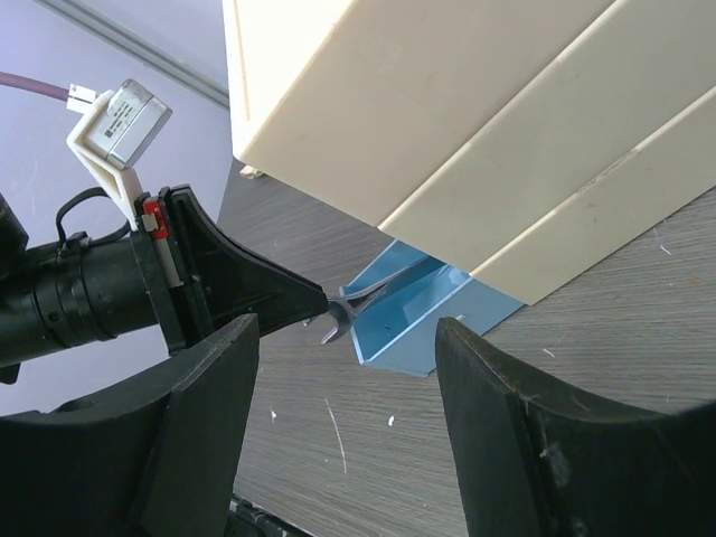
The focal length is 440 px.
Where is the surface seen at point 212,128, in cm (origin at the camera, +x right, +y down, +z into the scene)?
(-29.3, -30.5, 91.6)

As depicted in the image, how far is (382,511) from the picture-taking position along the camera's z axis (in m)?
0.362

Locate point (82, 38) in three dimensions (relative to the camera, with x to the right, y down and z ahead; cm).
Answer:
(-47.9, -41.7, 77.2)

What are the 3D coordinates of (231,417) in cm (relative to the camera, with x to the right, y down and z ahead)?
(-3.2, 3.9, 11.7)

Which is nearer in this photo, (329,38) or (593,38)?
(329,38)

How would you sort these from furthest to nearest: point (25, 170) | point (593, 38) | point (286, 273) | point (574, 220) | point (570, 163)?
1. point (25, 170)
2. point (286, 273)
3. point (574, 220)
4. point (570, 163)
5. point (593, 38)

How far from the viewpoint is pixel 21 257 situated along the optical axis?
0.748 ft

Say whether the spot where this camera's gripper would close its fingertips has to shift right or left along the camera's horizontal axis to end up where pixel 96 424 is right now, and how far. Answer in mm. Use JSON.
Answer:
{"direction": "left", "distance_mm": 32}

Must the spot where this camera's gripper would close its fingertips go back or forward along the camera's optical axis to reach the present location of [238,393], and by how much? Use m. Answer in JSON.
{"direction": "back", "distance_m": 0.025}

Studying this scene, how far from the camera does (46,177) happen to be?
2.319ft

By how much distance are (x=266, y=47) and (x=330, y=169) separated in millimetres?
57

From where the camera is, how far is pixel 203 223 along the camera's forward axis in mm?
243

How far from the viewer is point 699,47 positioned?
0.177m

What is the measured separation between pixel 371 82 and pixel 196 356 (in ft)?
0.367

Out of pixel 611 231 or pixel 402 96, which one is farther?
pixel 611 231

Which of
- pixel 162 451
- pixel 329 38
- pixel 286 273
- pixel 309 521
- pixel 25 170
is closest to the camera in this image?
pixel 162 451

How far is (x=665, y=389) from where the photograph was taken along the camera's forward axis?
0.243 meters

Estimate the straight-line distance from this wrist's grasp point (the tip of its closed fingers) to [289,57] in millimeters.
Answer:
98

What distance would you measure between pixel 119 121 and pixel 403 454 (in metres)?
0.311

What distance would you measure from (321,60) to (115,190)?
0.132 metres

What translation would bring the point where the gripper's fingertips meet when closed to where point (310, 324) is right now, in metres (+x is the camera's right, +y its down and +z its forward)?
(-0.046, 0.042, 0.364)

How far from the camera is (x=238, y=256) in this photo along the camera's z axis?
0.259m

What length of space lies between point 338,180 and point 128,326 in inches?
5.90

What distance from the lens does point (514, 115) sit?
18.2 centimetres

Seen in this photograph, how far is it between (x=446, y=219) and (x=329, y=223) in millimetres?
337

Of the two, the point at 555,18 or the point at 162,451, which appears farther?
the point at 555,18

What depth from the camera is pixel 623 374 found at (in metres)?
0.260
